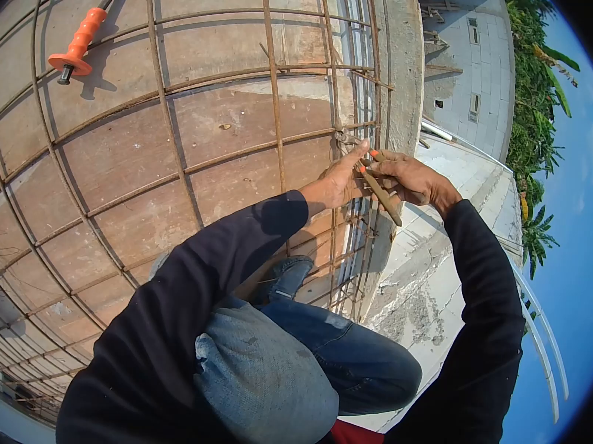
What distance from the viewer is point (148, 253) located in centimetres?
35.7

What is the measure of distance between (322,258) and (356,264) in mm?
214

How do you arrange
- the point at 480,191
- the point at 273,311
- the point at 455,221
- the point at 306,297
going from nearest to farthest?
the point at 455,221
the point at 273,311
the point at 306,297
the point at 480,191

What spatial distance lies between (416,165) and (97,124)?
0.480m

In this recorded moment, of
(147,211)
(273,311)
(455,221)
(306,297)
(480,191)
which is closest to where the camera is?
(455,221)

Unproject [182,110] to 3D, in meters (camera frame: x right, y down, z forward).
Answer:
(-0.172, -0.172, 0.287)

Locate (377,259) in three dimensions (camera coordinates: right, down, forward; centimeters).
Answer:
(27.0, 12.4, 71.7)

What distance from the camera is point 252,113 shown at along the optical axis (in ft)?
1.170

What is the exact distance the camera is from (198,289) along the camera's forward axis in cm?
20.4

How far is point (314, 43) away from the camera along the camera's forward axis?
0.346 meters

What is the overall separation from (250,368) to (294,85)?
43.2 centimetres

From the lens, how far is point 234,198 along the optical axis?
415 mm

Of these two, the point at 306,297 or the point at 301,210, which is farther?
the point at 306,297

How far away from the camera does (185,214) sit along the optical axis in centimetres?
36.8

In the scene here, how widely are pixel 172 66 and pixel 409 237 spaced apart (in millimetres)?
1570

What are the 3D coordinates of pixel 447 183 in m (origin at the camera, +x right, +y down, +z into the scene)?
(0.222, -0.056, 0.279)

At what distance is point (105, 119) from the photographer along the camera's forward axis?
21.7cm

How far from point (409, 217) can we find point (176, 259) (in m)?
1.720

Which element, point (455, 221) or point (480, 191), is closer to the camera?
point (455, 221)

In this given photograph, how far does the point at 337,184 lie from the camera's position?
0.376 meters

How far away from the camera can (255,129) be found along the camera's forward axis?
37.4 cm

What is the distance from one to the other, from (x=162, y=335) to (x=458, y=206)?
1.232 ft
